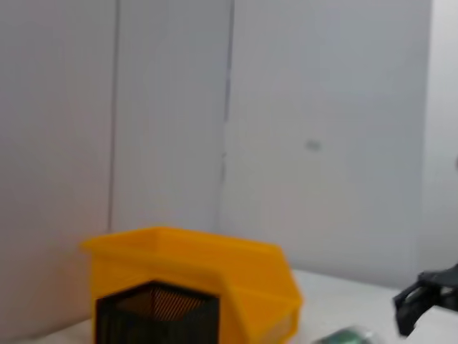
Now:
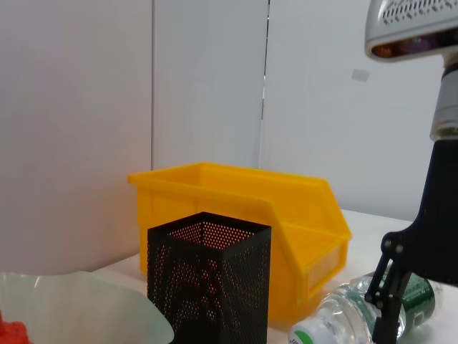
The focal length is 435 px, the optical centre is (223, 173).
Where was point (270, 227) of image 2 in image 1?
[219, 296]
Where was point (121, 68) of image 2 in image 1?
[80, 135]
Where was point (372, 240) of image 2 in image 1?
[325, 304]
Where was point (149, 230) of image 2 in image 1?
[97, 301]
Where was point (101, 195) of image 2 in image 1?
[53, 260]
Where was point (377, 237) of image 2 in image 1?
[330, 301]
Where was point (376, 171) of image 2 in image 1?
[329, 234]
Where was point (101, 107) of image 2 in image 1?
[59, 172]
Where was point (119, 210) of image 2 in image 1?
[71, 276]
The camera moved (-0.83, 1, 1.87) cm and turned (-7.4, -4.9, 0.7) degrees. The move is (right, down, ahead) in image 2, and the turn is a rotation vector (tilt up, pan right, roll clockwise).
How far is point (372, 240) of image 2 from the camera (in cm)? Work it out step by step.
Match in image 1: (325, 304)
Lens distortion: small
Without the rotation = (325, 304) rotated by (7.4, 4.9, -0.7) degrees = (363, 246)
Disparity in x = 363 − 372 = -9 px, too small to triangulate
Depth ≈ 67.5 cm
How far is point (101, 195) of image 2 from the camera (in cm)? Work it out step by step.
Match in image 1: (53, 260)
Lens distortion: small
Without the rotation = (53, 260) rotated by (7.4, 4.9, -0.7) degrees = (98, 203)
Disparity in y = 203 − 195 = 8 px, too small to triangulate
Depth ≈ 51.9 cm
